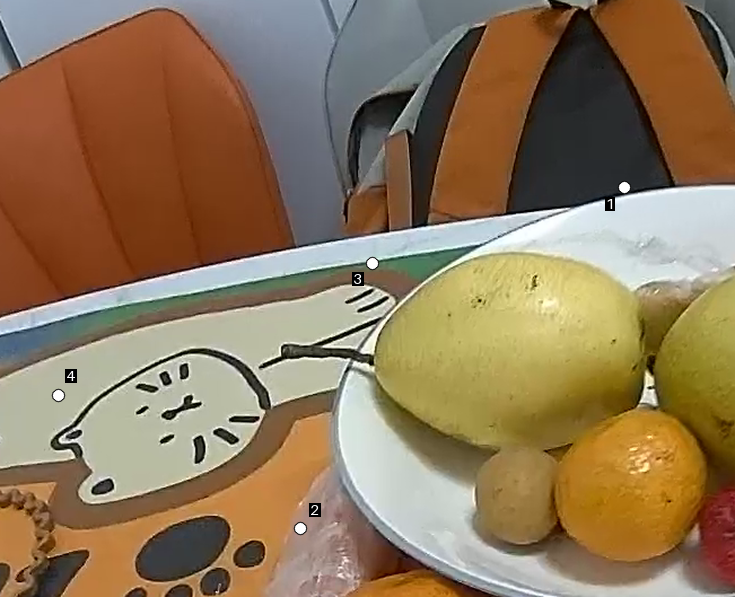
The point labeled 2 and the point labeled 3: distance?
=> 22.0 cm
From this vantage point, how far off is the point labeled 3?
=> 44.4 cm
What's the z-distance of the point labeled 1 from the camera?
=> 59.4 cm
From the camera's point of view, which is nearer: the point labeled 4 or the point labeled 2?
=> The point labeled 2
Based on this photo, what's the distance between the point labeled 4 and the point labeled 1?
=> 41.0 cm
